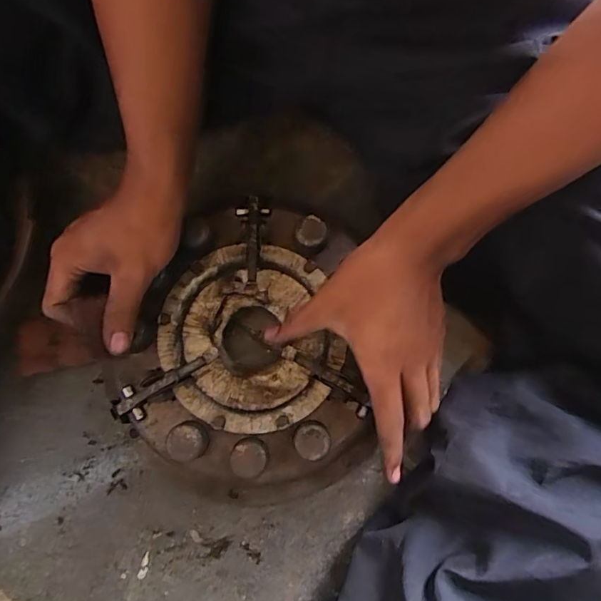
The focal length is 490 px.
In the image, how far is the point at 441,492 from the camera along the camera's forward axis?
0.350 meters

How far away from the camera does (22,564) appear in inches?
15.69

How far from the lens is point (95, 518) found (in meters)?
0.406

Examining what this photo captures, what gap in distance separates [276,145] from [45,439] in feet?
1.113

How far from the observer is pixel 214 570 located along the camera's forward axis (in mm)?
397

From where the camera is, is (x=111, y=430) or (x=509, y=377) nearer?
(x=509, y=377)

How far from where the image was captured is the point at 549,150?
0.970ft

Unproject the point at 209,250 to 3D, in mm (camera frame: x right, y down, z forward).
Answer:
(-76, -42, 406)

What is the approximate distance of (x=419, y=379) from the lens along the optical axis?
348 millimetres

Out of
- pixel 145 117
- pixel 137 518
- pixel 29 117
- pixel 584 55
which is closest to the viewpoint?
pixel 584 55

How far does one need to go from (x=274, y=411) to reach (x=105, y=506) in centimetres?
17.0

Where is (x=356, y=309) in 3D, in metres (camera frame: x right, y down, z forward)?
(0.040, 0.006, 0.343)

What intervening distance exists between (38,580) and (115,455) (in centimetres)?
11.3

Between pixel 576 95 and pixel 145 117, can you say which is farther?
pixel 145 117

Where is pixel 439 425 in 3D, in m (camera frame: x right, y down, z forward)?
(0.106, 0.096, 0.374)

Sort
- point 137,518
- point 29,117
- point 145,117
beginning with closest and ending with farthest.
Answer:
point 145,117, point 29,117, point 137,518

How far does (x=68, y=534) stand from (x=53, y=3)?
0.406m

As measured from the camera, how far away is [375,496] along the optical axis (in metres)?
0.406

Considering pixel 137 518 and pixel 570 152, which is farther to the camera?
pixel 137 518

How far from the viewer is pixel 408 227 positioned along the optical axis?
33.5 cm

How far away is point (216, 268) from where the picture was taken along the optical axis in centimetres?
40.6

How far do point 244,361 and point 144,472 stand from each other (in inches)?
4.93

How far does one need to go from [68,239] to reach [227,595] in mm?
305
